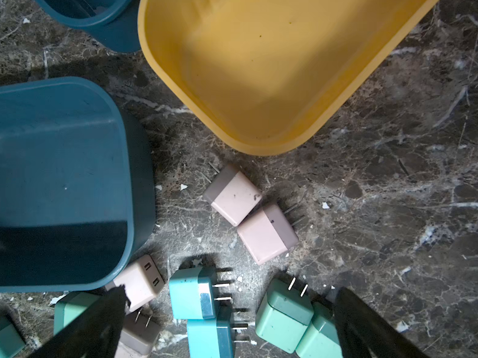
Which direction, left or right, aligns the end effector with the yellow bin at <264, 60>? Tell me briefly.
The yellow bin at <264, 60> lies to the gripper's right.
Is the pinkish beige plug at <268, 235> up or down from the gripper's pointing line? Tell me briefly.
Move down.
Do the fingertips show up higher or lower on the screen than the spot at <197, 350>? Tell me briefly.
The fingertips are higher in the camera image.
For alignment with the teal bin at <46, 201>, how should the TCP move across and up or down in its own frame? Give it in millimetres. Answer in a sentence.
Move the gripper 216 mm to the left and 43 mm down.
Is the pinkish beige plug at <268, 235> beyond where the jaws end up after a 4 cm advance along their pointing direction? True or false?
true
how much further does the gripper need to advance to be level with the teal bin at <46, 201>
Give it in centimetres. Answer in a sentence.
Along the tool axis, the teal bin at <46, 201> sits beyond the tool tip by 14.1 cm.
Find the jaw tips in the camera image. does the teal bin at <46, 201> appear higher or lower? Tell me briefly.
The teal bin at <46, 201> is higher in the camera image.
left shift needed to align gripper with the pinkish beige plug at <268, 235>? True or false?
false
